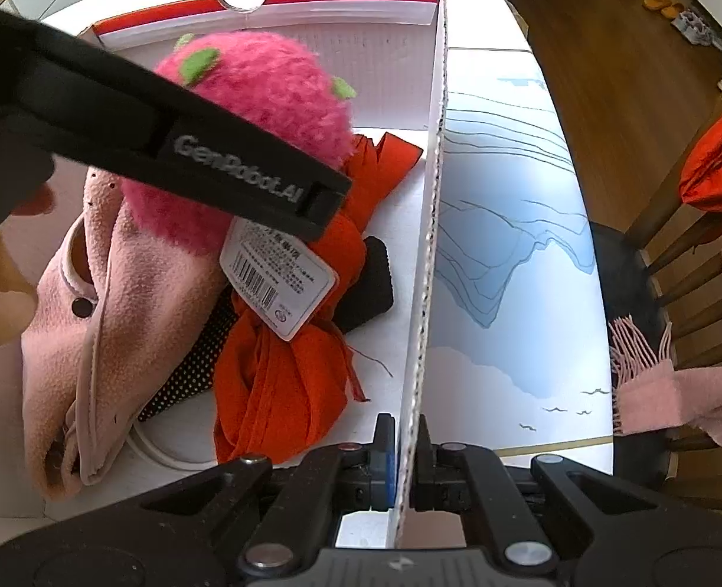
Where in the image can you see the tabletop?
(499, 15)

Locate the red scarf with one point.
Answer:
[287,375]

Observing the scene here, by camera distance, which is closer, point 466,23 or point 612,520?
point 612,520

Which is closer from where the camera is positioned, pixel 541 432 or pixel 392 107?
pixel 541 432

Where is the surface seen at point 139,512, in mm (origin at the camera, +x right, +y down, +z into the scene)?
(-40, 36, 62)

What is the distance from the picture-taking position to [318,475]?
8.2 cm

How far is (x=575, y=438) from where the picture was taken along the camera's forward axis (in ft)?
0.544

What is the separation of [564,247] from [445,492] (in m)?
0.171

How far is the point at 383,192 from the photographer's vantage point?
0.228 m

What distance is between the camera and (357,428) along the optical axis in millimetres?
181

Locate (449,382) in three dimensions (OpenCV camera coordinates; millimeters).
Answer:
(37, 37, 178)

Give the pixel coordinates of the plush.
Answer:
[251,104]

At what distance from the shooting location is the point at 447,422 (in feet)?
0.557

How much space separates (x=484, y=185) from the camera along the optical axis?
0.756 feet

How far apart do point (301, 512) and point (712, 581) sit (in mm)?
67

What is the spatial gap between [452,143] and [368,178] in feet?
0.199

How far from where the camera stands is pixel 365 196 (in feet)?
0.730

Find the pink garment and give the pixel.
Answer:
(121, 310)

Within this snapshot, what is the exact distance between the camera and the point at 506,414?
0.171 metres

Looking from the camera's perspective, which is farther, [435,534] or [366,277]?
[366,277]
